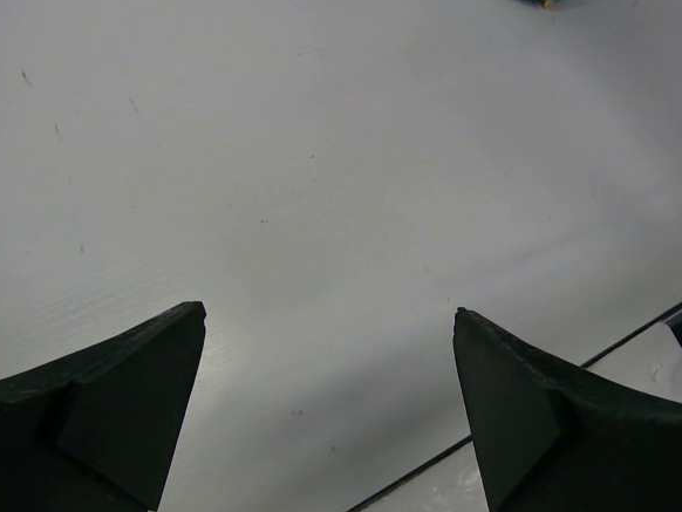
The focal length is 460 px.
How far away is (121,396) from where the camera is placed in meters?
0.096

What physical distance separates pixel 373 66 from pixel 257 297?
0.260 m

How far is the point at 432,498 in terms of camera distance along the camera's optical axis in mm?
364

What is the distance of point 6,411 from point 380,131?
16.31 inches

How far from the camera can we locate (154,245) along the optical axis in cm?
37.1

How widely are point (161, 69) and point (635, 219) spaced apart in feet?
1.631

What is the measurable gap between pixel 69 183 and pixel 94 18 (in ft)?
0.523

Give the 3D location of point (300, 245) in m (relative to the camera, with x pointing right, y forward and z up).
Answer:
(-0.035, 0.397, 0.009)

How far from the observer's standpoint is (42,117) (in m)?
0.378

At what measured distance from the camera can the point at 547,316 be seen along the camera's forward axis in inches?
16.98

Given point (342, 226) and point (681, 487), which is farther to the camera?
point (342, 226)

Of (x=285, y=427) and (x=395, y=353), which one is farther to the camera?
(x=395, y=353)

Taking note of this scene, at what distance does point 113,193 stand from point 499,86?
0.396m

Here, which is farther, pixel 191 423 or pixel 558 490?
pixel 191 423

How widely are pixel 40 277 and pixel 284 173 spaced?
8.20 inches

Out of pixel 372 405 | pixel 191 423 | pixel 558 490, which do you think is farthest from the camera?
pixel 372 405

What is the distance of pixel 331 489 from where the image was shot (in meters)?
0.351

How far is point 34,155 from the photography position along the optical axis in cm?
36.9

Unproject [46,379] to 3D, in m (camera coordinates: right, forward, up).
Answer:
(-0.054, 0.084, -0.023)

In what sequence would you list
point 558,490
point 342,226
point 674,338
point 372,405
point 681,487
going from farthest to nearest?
1. point 674,338
2. point 342,226
3. point 372,405
4. point 558,490
5. point 681,487

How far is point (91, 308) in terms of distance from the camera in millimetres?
349

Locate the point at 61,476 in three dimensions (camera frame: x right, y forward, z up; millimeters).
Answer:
(-47, 76, -37)

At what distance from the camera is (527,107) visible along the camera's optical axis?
0.492m
